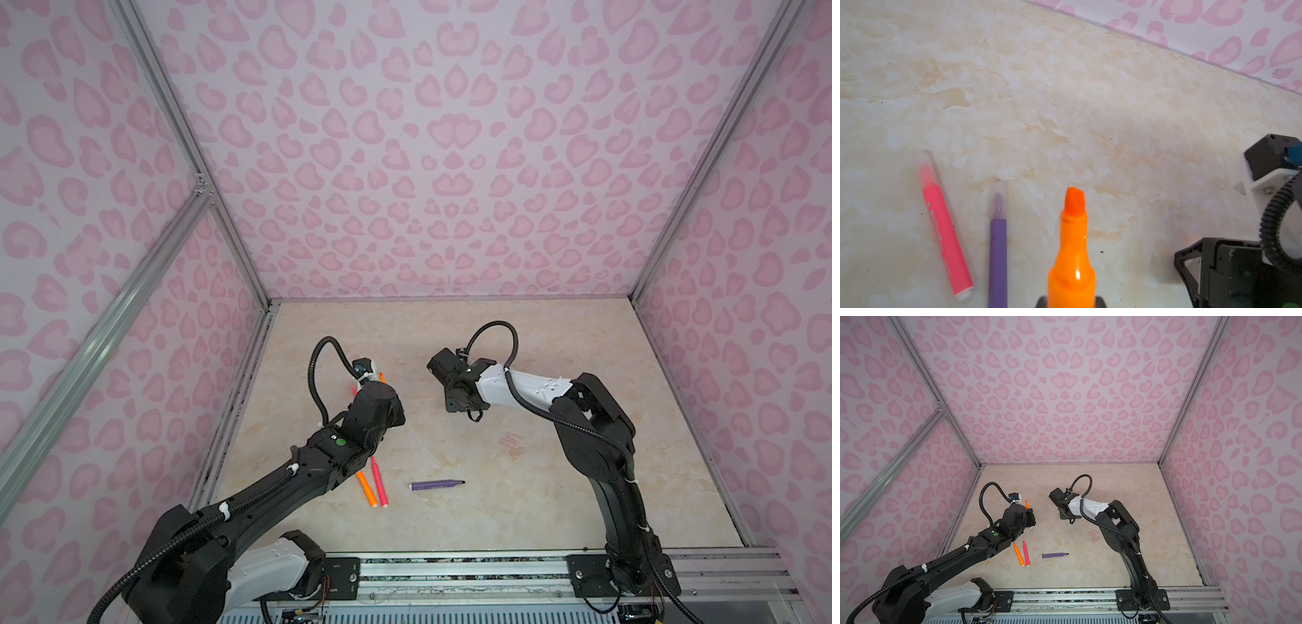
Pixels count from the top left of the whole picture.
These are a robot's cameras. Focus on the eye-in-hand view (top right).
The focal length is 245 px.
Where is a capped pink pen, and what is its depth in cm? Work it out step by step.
Pixel: (945, 232)
Endpoints: (924, 162), (965, 296)
Size in pixels = sqrt((965 - 924)^2 + (296 - 162)^2) = 140 px
Actual size ≈ 12.4 cm
Distance from the camera = focal length * actual size / size in pixels = 245 * 12.4 / 140 = 21.7 cm
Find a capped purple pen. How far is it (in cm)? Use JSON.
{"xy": [997, 274], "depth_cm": 20.9}
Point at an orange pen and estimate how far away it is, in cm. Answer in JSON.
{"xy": [1072, 251], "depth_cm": 7.0}
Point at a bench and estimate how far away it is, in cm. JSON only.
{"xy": [1069, 85], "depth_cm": 34.9}
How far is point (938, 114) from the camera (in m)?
0.273
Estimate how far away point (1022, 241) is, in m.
0.238
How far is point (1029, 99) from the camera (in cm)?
31.9
